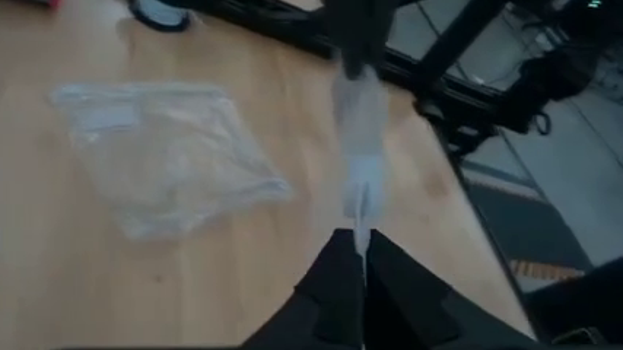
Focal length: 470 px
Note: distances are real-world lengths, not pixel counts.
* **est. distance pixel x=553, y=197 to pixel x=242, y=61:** 262.6 centimeters
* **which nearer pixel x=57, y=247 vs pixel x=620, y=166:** pixel x=57, y=247
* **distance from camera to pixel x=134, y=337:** 28.2 centimeters
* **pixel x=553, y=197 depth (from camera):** 269.0 centimeters
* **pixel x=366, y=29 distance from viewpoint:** 17.0 centimeters
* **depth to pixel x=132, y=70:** 43.1 centimeters
